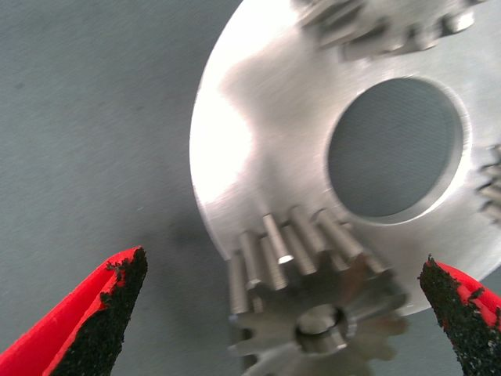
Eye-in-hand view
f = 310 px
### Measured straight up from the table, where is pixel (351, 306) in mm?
~39 mm

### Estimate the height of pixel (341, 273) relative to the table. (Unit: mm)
~39 mm

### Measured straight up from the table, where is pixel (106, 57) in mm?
~0 mm

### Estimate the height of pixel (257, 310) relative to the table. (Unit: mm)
~38 mm

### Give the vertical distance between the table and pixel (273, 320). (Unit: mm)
~39 mm

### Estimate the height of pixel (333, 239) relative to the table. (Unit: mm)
~27 mm

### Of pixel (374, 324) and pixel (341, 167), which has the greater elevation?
Pixel (374, 324)

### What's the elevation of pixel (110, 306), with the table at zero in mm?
~39 mm

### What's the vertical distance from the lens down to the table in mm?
~105 mm

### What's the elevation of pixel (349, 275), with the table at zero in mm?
~39 mm

